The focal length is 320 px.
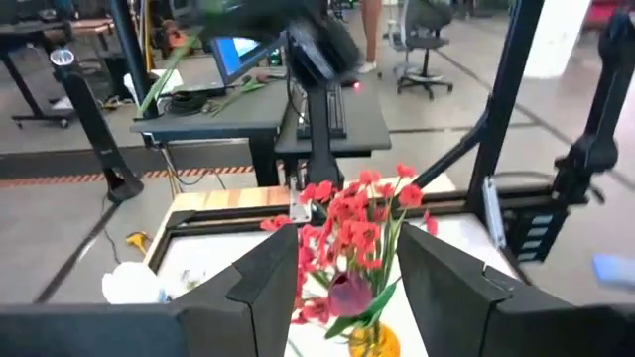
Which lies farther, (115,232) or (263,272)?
(115,232)

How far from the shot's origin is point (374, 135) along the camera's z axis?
1009mm

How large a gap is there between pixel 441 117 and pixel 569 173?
2.611m

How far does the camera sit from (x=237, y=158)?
8.919 feet

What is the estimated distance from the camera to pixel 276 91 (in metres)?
1.134

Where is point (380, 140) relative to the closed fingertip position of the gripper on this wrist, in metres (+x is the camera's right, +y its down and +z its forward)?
(0.172, -0.144, 0.867)

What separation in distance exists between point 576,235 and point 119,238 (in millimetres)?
2850

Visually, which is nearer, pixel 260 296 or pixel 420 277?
pixel 260 296

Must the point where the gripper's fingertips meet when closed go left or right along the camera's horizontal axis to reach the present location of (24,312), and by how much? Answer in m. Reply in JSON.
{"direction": "left", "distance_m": 0.042}

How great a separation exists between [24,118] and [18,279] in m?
2.657

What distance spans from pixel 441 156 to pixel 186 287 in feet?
7.879

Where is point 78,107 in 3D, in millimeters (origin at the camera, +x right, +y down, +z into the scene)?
(-1540, -472, 2026)

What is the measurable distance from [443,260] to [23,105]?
5.126 meters

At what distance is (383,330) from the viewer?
1.453 ft

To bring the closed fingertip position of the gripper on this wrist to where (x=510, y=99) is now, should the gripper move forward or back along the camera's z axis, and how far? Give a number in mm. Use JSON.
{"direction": "forward", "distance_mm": 504}

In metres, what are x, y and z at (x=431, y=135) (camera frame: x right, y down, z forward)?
(1.008, -0.421, 2.921)

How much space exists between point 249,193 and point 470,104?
328.4 centimetres

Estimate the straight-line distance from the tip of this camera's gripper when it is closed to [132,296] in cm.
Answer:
20.1

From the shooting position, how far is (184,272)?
650 millimetres

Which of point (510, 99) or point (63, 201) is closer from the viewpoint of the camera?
point (510, 99)

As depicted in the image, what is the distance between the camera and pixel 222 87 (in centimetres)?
112.5

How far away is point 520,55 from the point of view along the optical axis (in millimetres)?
567

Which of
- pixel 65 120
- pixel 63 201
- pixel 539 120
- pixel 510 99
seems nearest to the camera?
pixel 510 99

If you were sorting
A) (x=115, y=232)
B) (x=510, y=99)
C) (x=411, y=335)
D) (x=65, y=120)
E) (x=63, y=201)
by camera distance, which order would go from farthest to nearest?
(x=65, y=120) → (x=63, y=201) → (x=115, y=232) → (x=510, y=99) → (x=411, y=335)

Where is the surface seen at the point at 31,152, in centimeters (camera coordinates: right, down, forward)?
(-266.0, -27.0, 292.3)

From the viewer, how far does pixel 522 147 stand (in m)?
2.716

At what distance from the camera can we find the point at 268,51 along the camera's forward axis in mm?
1093
